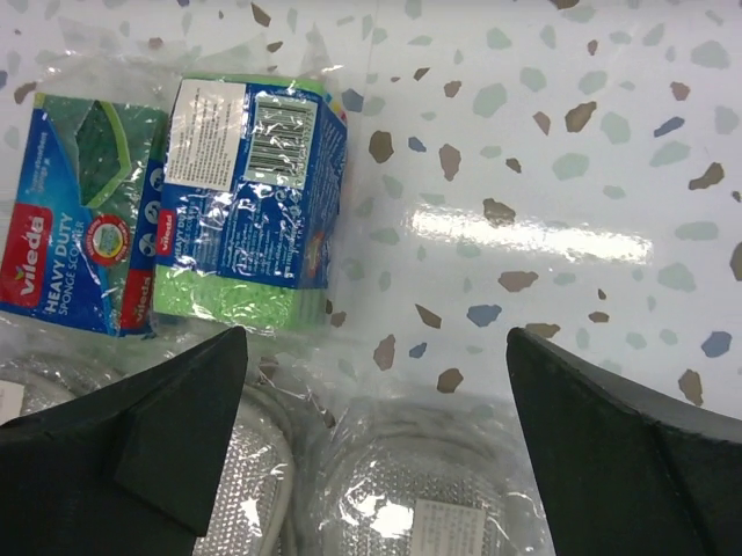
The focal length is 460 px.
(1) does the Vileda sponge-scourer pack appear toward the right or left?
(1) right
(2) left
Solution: (2)
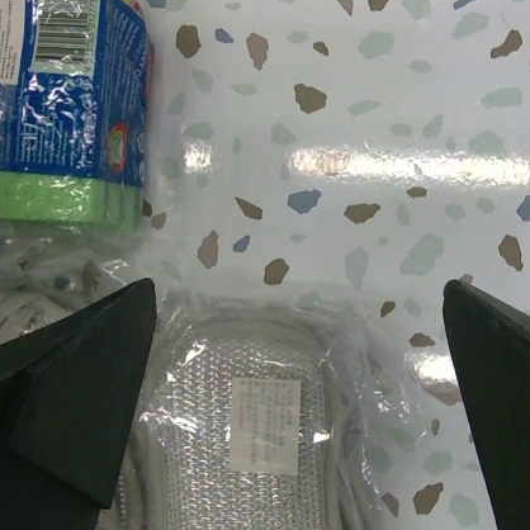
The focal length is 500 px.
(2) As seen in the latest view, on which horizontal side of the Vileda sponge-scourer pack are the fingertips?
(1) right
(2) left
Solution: (1)
